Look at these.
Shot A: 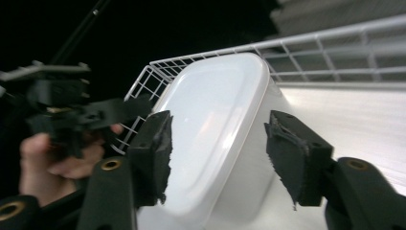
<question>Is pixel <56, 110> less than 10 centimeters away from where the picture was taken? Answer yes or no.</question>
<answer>No</answer>
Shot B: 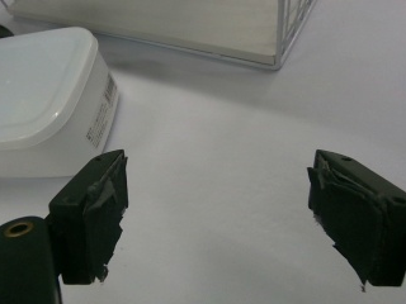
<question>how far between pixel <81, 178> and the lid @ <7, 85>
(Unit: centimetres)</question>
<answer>16.8 centimeters</answer>
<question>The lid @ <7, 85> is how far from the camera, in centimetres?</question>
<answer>19.5 centimeters</answer>
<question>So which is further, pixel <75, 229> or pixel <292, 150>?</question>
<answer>Pixel <292, 150></answer>
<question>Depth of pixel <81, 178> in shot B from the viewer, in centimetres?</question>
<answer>7.8 centimeters</answer>
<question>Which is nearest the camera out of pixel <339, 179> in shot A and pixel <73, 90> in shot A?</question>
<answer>Pixel <339, 179> in shot A</answer>
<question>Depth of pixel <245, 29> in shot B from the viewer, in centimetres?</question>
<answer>25.5 centimeters</answer>
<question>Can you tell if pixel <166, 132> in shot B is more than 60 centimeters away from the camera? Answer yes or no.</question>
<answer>No</answer>
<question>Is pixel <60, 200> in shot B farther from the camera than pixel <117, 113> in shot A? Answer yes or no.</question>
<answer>No</answer>
